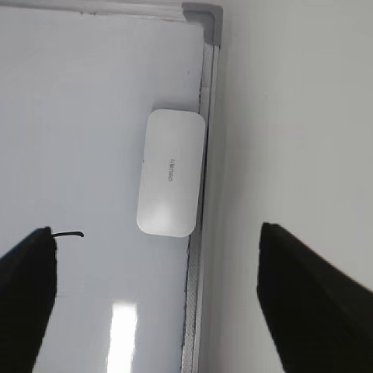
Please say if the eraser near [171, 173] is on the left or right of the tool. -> right
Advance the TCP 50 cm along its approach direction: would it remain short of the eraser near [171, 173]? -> no
